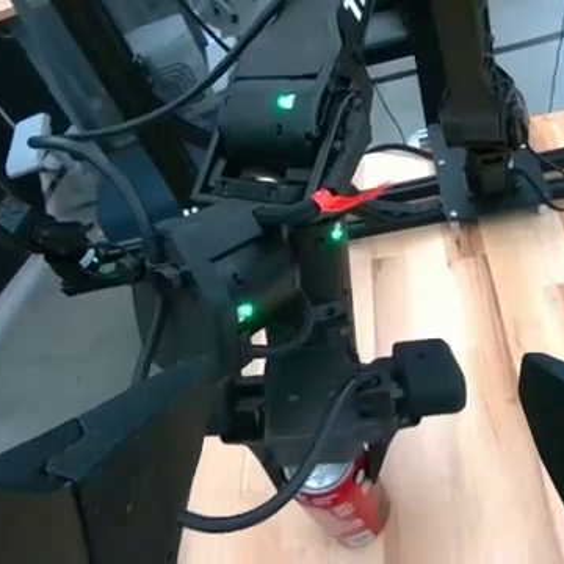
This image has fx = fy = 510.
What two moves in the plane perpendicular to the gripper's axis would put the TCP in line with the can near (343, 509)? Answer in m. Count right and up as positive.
0.005, -0.226
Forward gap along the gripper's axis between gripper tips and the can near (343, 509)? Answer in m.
0.192
